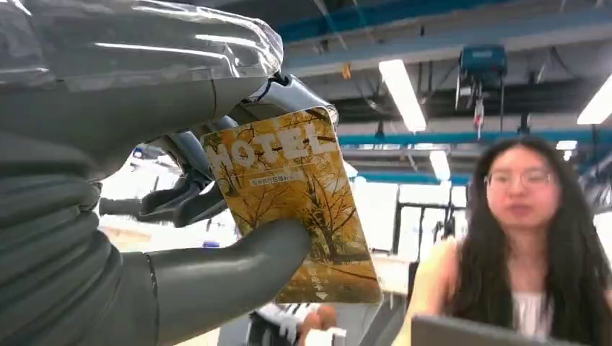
Question: So how far away from us is the surface at (385, 272) in this picture?
Answer: Roughly 6.6 feet.

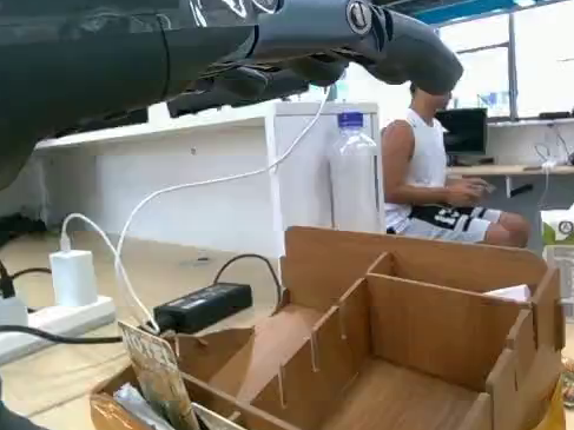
Question: So how far away from us is the surface at (179, 322) in this picture?
Answer: Roughly 1.8 feet.

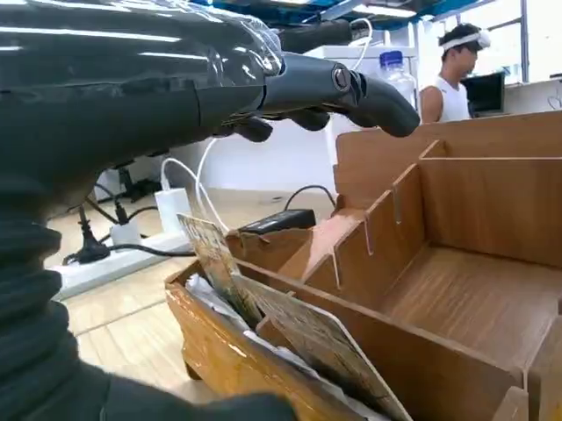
Question: So how far away from us is the surface at (219, 334) in this picture?
Answer: Roughly 0.6 feet.

